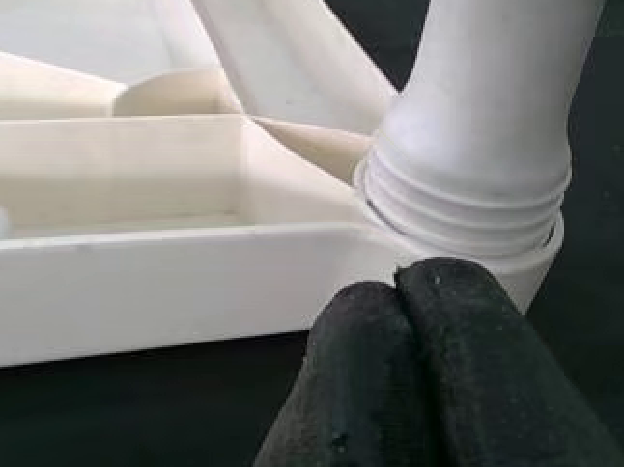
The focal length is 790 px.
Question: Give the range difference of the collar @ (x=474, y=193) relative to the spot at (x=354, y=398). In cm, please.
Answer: 10.5 cm

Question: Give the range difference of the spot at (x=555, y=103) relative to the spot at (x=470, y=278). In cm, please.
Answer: 7.7 cm

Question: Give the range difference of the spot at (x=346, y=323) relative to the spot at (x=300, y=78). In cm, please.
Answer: -22.3 cm

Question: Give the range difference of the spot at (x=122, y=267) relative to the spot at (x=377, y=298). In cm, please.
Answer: 7.8 cm

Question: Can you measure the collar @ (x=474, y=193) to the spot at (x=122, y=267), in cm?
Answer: 7.7 cm

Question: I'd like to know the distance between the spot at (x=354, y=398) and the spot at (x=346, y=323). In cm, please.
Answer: 1.5 cm

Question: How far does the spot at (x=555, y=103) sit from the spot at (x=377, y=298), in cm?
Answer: 9.8 cm

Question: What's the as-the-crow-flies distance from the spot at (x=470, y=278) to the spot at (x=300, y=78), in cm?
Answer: 22.7 cm

